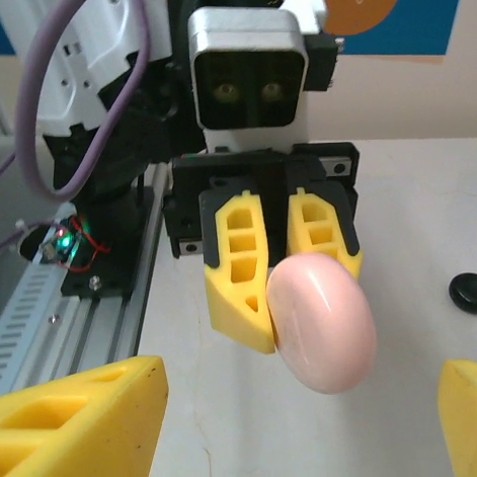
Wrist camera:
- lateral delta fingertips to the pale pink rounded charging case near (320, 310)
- right 6 millimetres
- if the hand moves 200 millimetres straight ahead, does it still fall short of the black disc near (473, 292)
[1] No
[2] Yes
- [2]
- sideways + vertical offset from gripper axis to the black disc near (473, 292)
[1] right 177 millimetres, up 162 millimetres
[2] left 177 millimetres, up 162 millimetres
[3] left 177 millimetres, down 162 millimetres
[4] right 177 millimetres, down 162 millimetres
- [4]
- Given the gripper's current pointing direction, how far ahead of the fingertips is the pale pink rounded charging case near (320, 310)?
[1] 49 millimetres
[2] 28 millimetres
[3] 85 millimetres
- [2]
